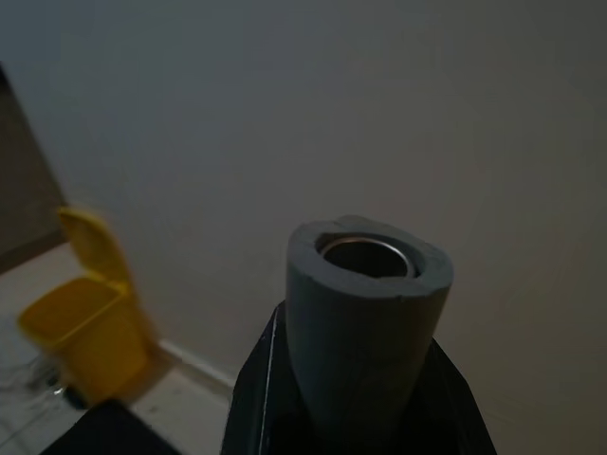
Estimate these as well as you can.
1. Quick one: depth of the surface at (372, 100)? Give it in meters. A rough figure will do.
0.41 m
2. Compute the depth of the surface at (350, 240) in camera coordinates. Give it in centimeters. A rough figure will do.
7 cm
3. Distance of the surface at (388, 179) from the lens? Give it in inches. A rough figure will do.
18 in
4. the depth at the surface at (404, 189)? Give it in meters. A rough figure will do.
0.44 m
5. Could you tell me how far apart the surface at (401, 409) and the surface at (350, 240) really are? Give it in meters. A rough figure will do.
0.03 m
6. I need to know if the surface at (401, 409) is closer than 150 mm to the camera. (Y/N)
Y
